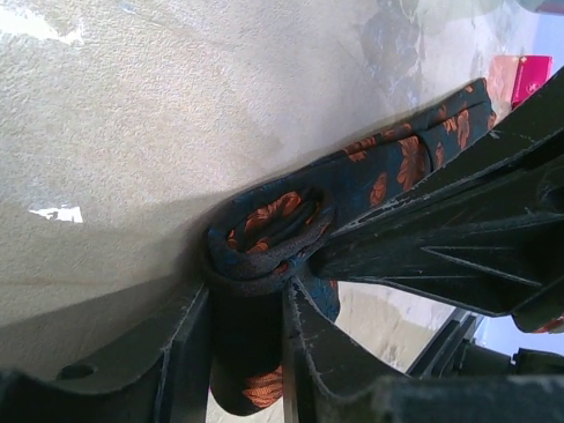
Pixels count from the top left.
Give me the depth of the spot at (316, 186). (in cm) Number only. 18.3
Give me the depth of the spot at (317, 277). (in cm) Number only. 16.8
Give me the depth of the spot at (93, 153). (in cm) Number only. 10.8
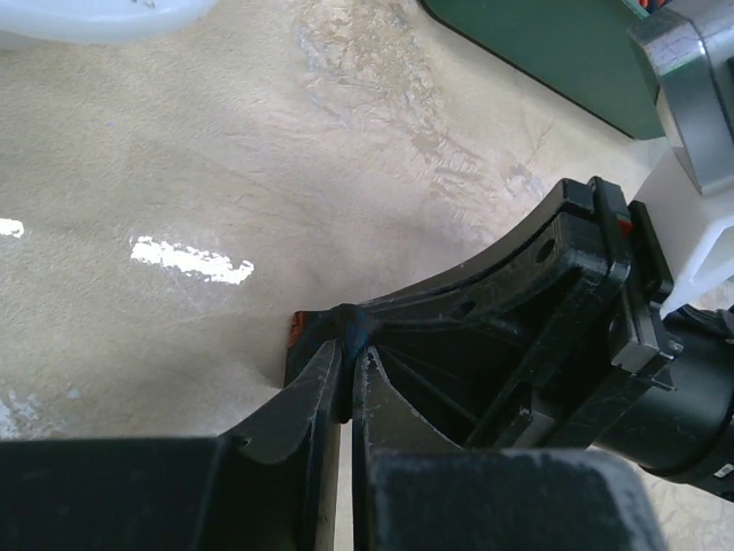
Give me the depth of the spot at (517, 271). (in cm) Number only. 13.4
Give me the depth of the spot at (29, 264). (in cm) Number only. 14.6
Give me the depth of the spot at (190, 335). (in cm) Number only. 17.5
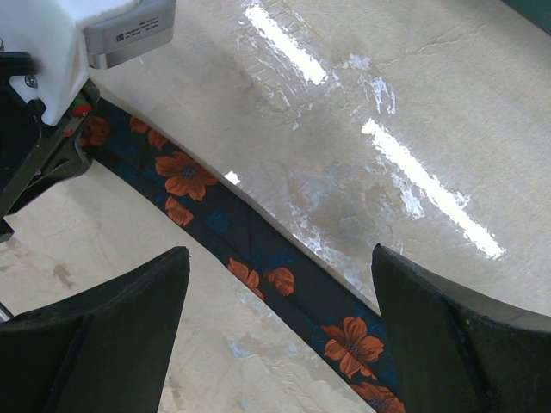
Give me the depth of the spot at (322, 161). (in cm) Number only. 22.6
Give me the depth of the spot at (6, 112). (in cm) Number only. 14.0
Give me the depth of the spot at (339, 360). (in cm) Number only. 24.1
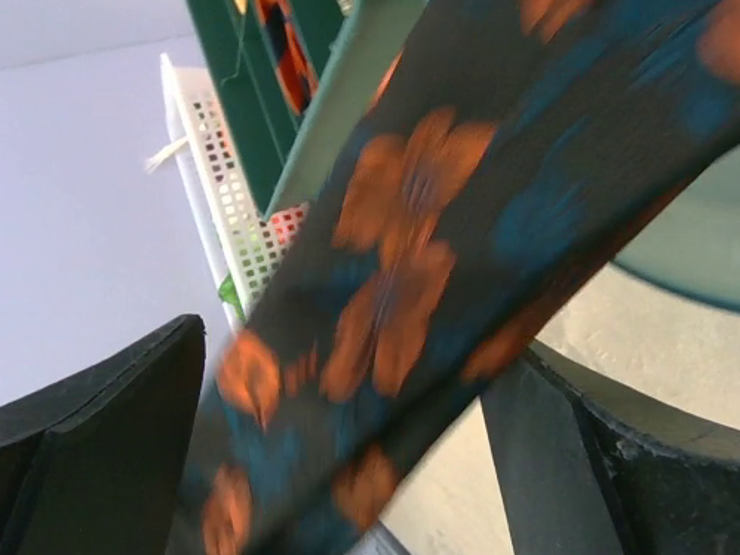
Give me the depth of the spot at (543, 365). (in cm) Number only. 11.4
Give me the depth of the spot at (585, 392). (in cm) Number only. 10.0
Give me the depth of the spot at (103, 554). (in cm) Number only. 8.7
